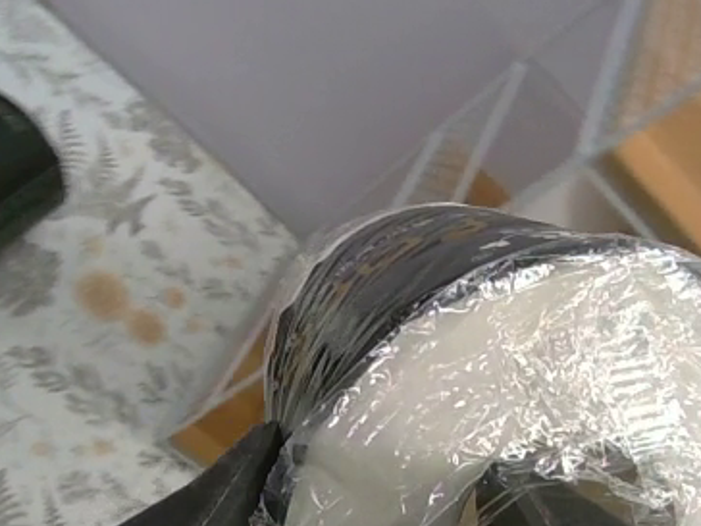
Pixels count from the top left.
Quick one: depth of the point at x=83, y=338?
22 in.
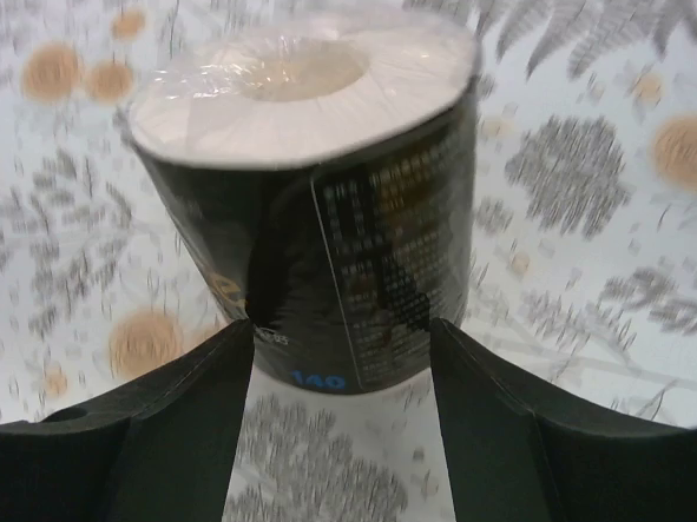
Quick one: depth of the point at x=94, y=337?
9 in.
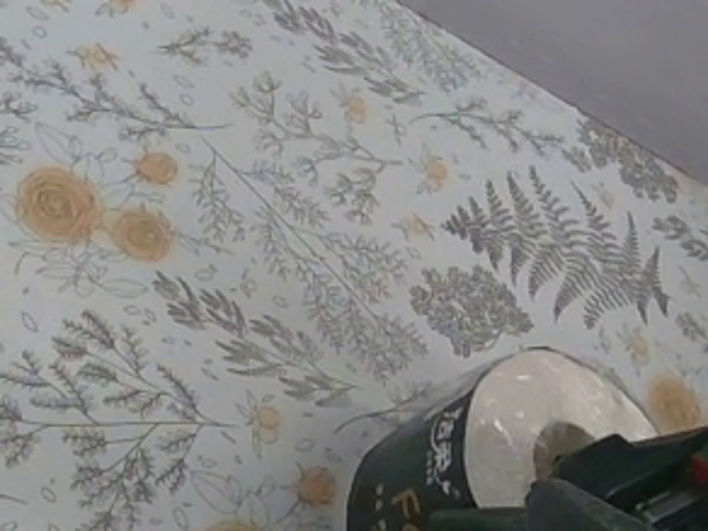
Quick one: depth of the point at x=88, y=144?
18 in.
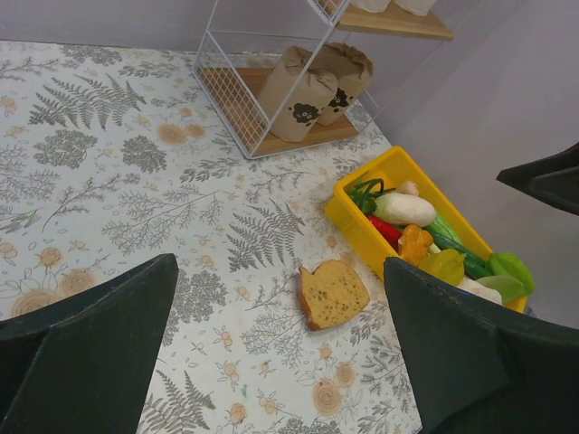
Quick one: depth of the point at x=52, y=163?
16 in.
